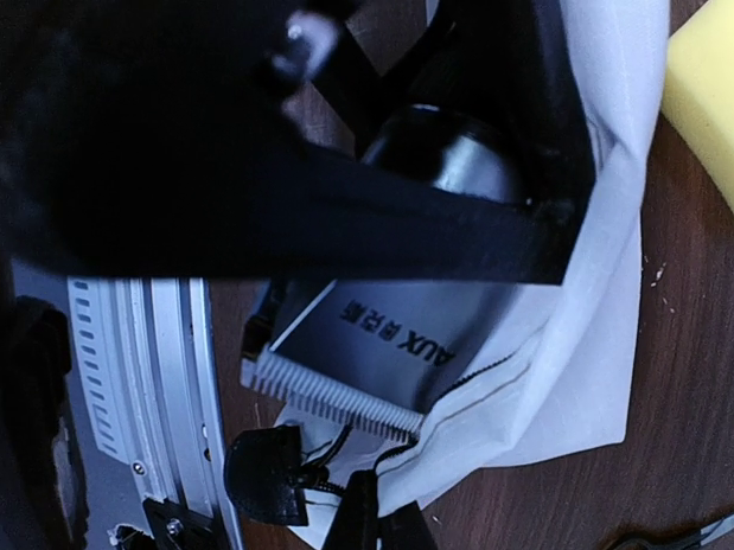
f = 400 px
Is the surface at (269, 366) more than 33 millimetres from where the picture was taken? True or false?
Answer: True.
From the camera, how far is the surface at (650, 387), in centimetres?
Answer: 13.7 centimetres.
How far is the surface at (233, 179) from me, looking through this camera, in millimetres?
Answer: 31 millimetres.
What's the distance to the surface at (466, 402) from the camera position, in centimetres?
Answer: 7.8 centimetres.
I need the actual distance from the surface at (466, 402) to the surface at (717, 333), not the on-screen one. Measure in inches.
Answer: 5.4 inches.
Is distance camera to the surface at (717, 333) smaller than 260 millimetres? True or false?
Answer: True.
